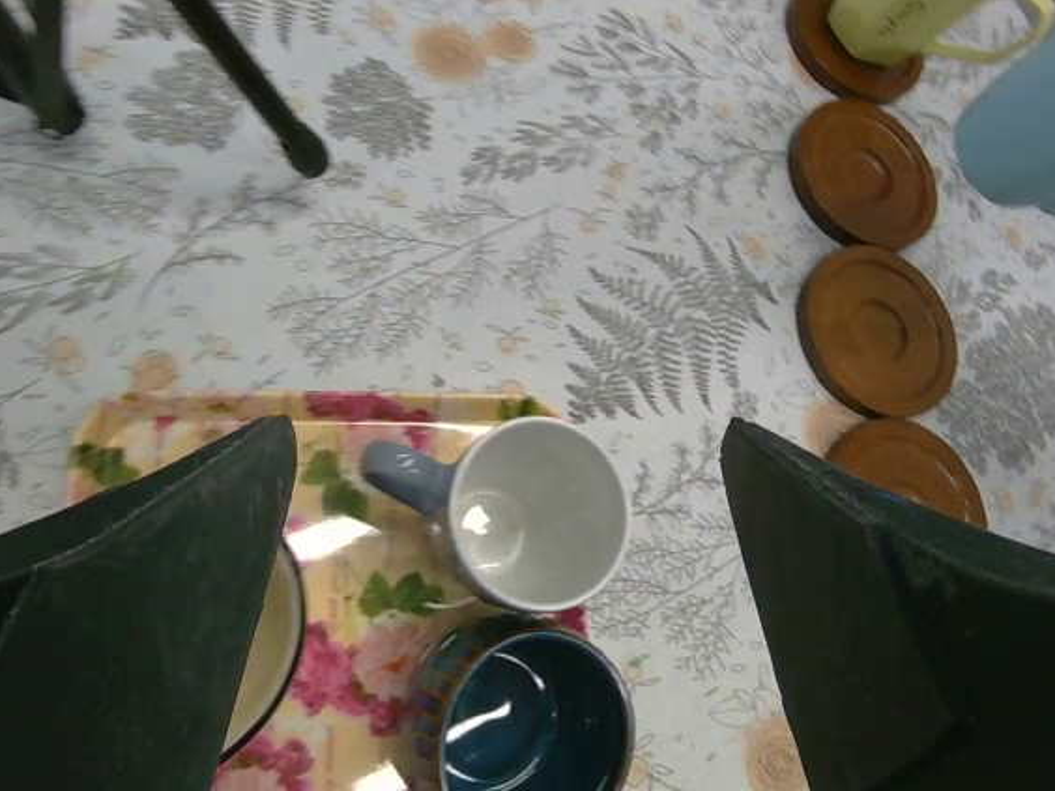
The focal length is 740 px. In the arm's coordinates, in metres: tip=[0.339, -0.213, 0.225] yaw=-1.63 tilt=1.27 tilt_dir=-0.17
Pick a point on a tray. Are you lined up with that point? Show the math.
Tray: pixel (371, 575)
Spot straight below the gripper: (374, 543)
Offset right in the image ≈ -0.001 m
Offset up in the image ≈ -0.013 m
Image right, in the arm's axes = (cos(yaw), sin(yaw)) = (cos(-1.63), sin(-1.63)) = (-0.059, -0.998)
Image up, in the arm's axes = (-sin(yaw), cos(yaw)) = (0.998, -0.059)
Move = offset right × image right + offset up × image up = -0.001 × (-0.059, -0.998) + (-0.013) × (0.998, -0.059) = (-0.013, 0.002) m
New position = tip + move = (0.339, -0.213) + (-0.013, 0.002) = (0.326, -0.211) m
Distance to move = √((-0.013)² + 0.002²) = 0.013 m
Lined up (within 0.02 m)? 0.013 < 0.02, so yes
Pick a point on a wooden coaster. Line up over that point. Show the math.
Wooden coaster: pixel (861, 174)
Spot straight below the gripper: (374, 543)
Offset right in the image ≈ 0.295 m
Offset up in the image ≈ 0.243 m
Image right, in the arm's axes = (cos(yaw), sin(yaw)) = (cos(-1.63), sin(-1.63)) = (-0.059, -0.998)
Image up, in the arm's axes = (-sin(yaw), cos(yaw)) = (0.998, -0.059)
Move = offset right × image right + offset up × image up = 0.295 × (-0.059, -0.998) + 0.243 × (0.998, -0.059) = (0.225, -0.309) m
New position = tip + move = (0.339, -0.213) + (0.225, -0.309) = (0.564, -0.522) m
Distance to move = √(0.225² + (-0.309)²) = 0.382 m
Already lined up (within 0.02 m)? 0.382 ≥ 0.02, so no
